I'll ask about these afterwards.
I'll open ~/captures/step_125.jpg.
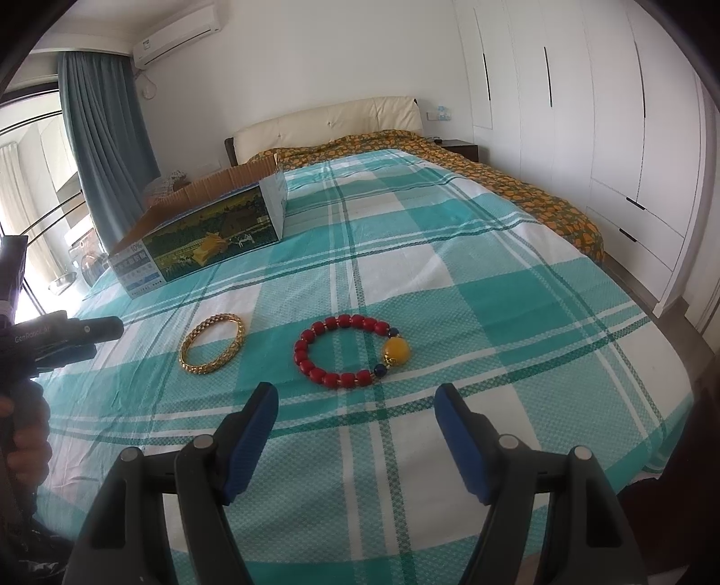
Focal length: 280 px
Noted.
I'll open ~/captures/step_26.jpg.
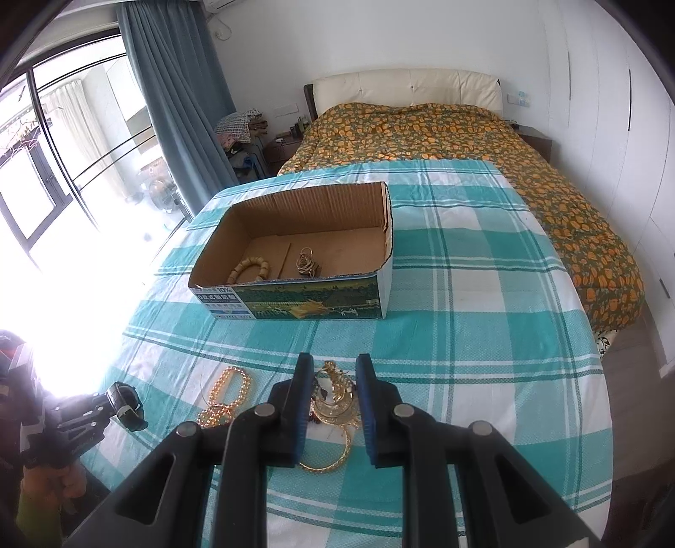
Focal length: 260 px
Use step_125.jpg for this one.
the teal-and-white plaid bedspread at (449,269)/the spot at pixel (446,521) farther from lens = teal-and-white plaid bedspread at (449,269)
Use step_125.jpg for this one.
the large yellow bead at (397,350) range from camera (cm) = 16.3
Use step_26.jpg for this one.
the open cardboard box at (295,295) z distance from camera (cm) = 31.1
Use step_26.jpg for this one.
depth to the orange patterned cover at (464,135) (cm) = 143.3
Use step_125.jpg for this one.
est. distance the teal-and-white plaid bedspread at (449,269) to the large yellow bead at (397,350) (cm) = 10.7
